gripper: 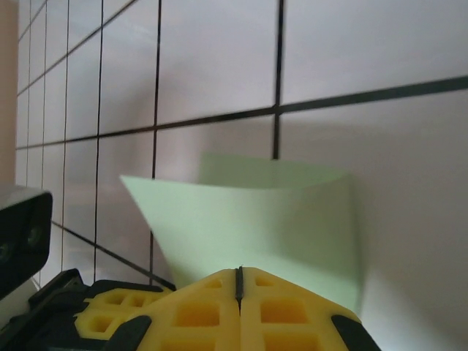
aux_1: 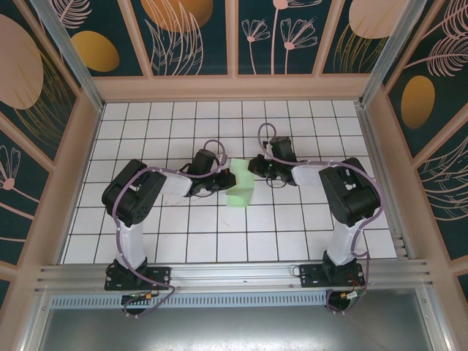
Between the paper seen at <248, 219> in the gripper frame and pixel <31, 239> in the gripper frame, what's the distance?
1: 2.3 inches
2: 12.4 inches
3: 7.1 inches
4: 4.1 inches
4
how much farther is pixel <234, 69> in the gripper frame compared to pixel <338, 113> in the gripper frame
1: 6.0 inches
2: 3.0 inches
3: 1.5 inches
3
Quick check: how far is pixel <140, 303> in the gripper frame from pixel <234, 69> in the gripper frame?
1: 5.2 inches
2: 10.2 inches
1
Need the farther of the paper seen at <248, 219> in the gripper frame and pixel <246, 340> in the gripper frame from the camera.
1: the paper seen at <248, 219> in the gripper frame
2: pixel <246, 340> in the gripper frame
1
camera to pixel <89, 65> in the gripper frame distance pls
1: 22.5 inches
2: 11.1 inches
2
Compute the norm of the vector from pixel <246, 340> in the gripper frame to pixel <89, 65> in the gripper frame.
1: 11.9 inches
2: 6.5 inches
1
